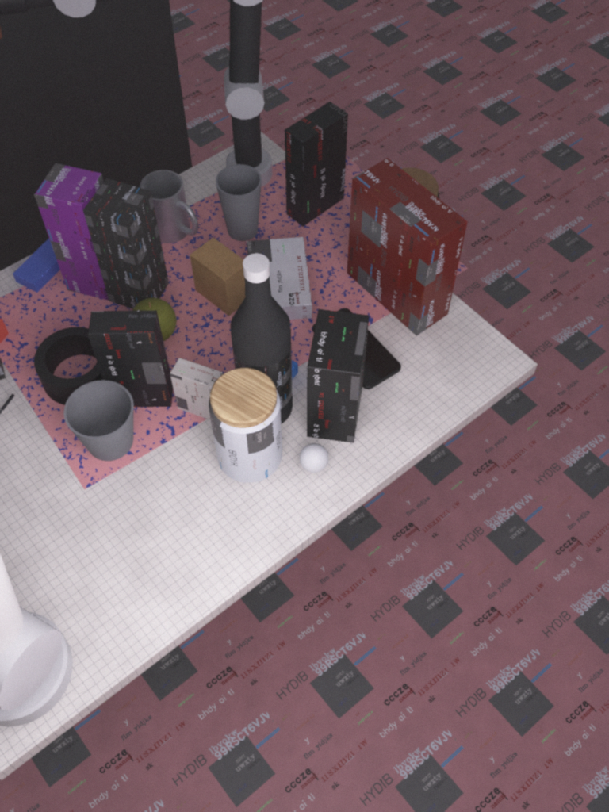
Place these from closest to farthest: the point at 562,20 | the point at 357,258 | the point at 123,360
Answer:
the point at 123,360
the point at 357,258
the point at 562,20

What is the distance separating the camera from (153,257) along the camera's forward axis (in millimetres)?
1308

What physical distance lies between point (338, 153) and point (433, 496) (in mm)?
810

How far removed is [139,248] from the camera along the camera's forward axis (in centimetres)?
125.6

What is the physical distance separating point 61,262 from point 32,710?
2.130 feet

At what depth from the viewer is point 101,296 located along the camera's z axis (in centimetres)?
137.4

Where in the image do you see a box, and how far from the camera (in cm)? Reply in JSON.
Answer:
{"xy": [132, 354], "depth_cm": 116.2}

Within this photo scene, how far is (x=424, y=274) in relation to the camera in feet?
4.019

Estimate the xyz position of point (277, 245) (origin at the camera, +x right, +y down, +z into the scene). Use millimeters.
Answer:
(-43, -252, 1394)

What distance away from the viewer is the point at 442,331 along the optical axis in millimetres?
1344

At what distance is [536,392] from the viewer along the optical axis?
205.0 cm

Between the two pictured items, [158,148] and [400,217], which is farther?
[158,148]

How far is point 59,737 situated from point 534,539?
1011 mm

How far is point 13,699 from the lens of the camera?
957 millimetres

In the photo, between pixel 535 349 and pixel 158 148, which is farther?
pixel 535 349

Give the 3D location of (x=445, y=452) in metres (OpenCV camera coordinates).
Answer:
(0.311, 0.103, 1.964)

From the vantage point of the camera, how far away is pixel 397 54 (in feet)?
8.961

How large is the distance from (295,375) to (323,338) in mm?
179
